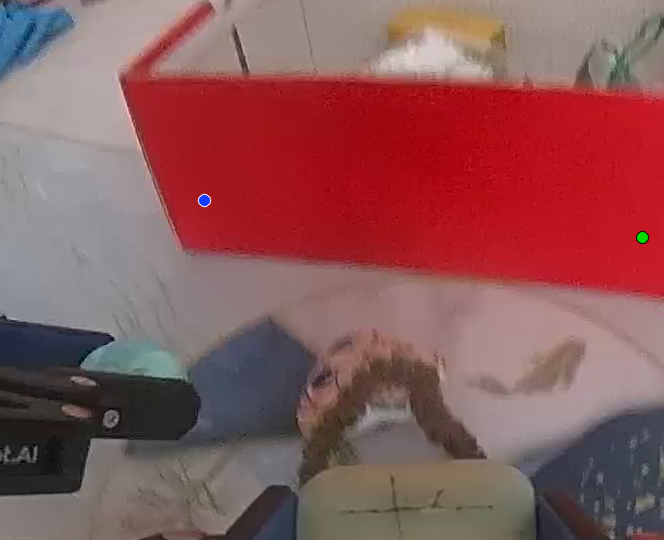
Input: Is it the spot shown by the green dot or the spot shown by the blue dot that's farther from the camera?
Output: The spot shown by the blue dot.
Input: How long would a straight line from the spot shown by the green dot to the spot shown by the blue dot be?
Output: 0.21 m.
